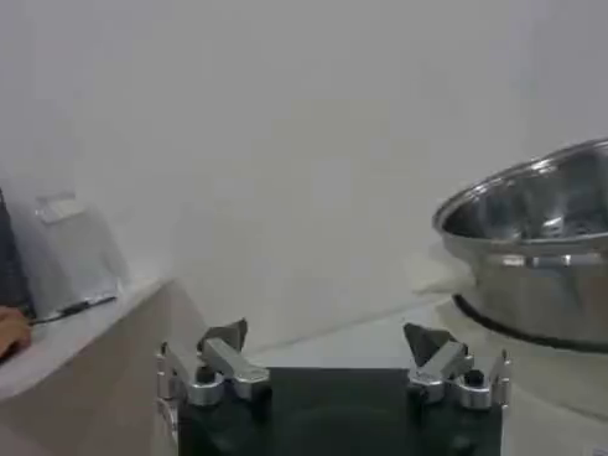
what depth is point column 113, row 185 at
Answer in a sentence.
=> Looking through the camera, point column 113, row 185 is about 75.7 cm away.
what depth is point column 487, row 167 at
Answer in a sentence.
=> Looking through the camera, point column 487, row 167 is about 65.1 cm away.
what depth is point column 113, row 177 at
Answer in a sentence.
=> Looking through the camera, point column 113, row 177 is about 75.3 cm away.
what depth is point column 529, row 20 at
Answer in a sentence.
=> Looking through the camera, point column 529, row 20 is about 58.5 cm away.
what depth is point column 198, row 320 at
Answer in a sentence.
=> Looking through the camera, point column 198, row 320 is about 81.0 cm away.
